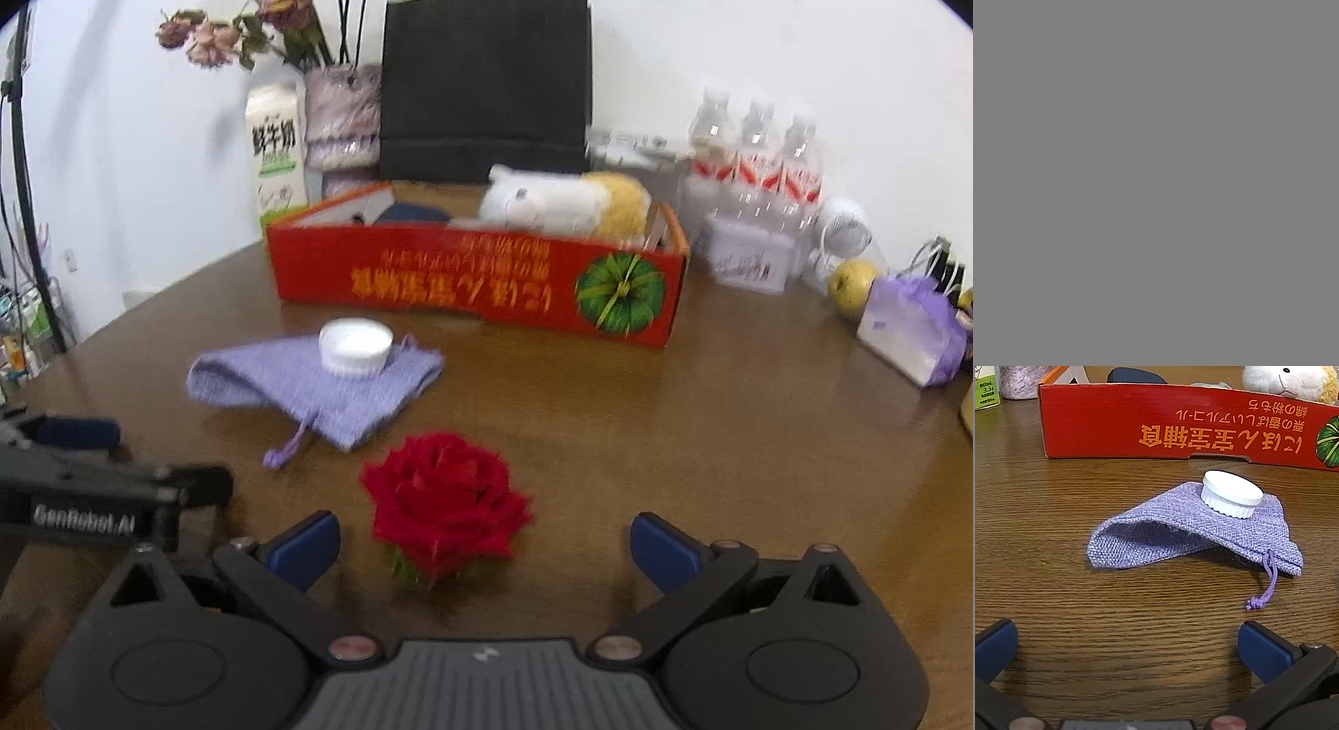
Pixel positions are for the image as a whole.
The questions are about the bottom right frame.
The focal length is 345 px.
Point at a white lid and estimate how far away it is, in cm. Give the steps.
Position in the image: (1231, 494)
Endpoints: (1202, 486), (1259, 505)
Apparent size = sqrt((1259 - 1202)**2 + (505 - 486)**2) = 60 px
Actual size ~ 3.8 cm
Distance from the camera = focal length * actual size / apparent size = 345 * 3.8 / 60 = 21.9 cm
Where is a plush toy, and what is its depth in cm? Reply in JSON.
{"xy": [1292, 374], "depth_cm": 25.5}
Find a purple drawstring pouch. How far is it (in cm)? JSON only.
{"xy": [1191, 529], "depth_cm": 17.5}
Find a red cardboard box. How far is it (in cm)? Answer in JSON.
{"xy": [1200, 436], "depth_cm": 29.1}
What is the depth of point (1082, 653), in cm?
15.2
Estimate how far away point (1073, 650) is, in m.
0.152
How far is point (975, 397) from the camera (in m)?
0.448
